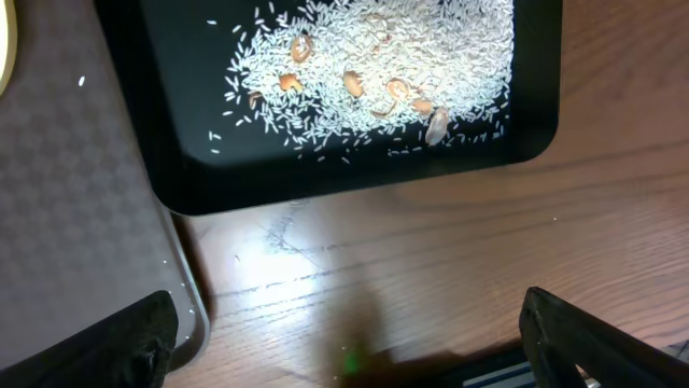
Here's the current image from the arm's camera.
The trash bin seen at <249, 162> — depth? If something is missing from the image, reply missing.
missing
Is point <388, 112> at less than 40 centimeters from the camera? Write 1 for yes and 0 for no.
1
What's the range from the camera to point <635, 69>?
approx. 27.6 centimeters
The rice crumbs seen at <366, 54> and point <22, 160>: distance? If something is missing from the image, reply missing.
approx. 25.3 centimeters
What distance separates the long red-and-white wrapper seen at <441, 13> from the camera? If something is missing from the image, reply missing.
missing
